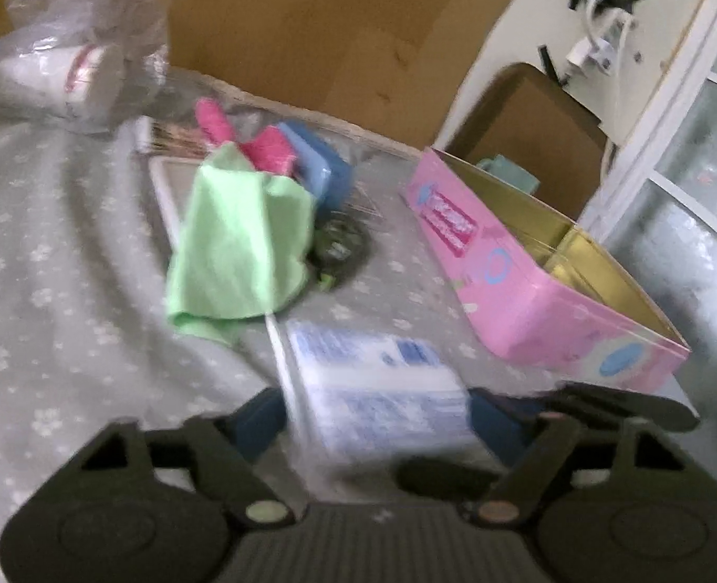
<question>How much farther off is the point at column 315, row 18 than the point at column 211, row 254? (in mm) Leave out the unit.</question>
<answer>196</answer>
<question>Is it the point at column 474, row 183 or the point at column 446, row 360 that's farther from the camera?</question>
<answer>point at column 474, row 183</answer>
<question>Can you tell how far the pink tin at column 546, row 283 is from the camera? (in mm) Leave out the unit.</question>
<answer>231</answer>
